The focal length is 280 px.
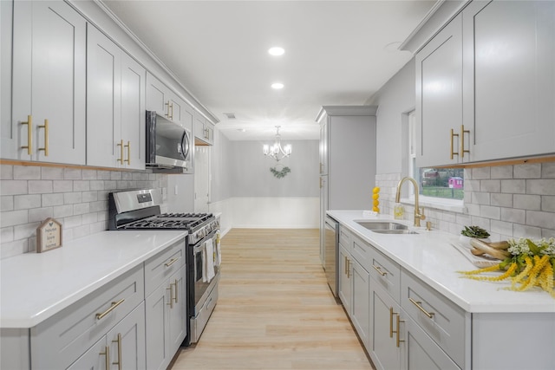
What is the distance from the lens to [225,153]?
7062mm

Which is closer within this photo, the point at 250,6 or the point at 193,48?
the point at 250,6

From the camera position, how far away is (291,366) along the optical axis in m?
2.01

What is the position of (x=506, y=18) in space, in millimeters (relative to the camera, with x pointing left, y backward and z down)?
(-970, -1175, -704)

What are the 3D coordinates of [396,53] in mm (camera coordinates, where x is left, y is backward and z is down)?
(-1135, -2645, -1255)

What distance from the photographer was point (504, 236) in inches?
62.9

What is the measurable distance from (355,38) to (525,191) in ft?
5.53

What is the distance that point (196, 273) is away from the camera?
2.25m

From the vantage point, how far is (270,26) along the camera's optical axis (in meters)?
2.17

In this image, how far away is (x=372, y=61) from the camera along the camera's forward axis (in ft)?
9.30

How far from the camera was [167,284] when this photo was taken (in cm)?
187

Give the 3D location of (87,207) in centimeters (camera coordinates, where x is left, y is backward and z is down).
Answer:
(137, -200, 16)

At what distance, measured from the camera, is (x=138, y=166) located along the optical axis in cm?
214

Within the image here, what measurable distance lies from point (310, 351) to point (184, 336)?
99 cm

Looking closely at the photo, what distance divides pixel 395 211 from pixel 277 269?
2.10m

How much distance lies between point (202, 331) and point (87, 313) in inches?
61.8

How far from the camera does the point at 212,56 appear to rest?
8.87ft

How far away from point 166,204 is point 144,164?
3.68ft

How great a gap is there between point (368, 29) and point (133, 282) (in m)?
2.41

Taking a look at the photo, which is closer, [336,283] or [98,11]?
[98,11]

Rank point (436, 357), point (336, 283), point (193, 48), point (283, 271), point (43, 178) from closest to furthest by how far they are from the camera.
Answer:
point (436, 357) < point (43, 178) < point (193, 48) < point (336, 283) < point (283, 271)

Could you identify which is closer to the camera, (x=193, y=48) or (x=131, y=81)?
(x=131, y=81)

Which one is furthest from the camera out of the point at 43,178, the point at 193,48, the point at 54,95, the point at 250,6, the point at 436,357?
the point at 193,48
